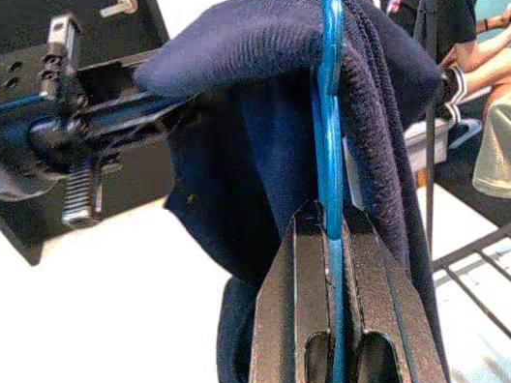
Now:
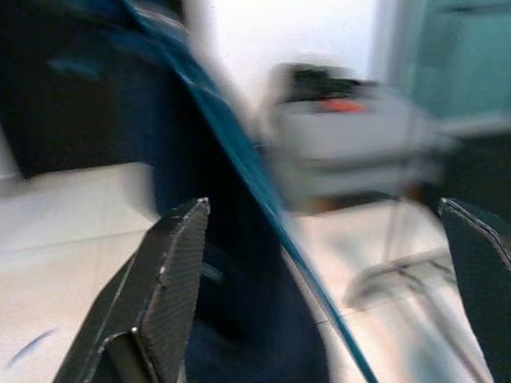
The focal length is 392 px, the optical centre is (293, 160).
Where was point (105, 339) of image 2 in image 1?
on the gripper
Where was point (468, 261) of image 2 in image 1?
on the gripper
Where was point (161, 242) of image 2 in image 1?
on the gripper
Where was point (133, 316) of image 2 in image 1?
on the gripper
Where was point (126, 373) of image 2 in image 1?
on the gripper
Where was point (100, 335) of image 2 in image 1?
on the gripper
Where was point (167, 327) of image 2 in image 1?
on the gripper
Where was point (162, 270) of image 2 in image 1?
on the gripper
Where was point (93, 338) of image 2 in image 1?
on the gripper
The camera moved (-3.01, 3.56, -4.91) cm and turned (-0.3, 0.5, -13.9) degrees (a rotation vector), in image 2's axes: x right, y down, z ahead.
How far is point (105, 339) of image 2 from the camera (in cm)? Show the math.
In image 1: it moves with the camera, so can't triangulate
Depth ≈ 6.2 cm
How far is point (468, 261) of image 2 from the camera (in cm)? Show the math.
In image 1: it moves with the camera, so can't triangulate
Depth ≈ 9.3 cm
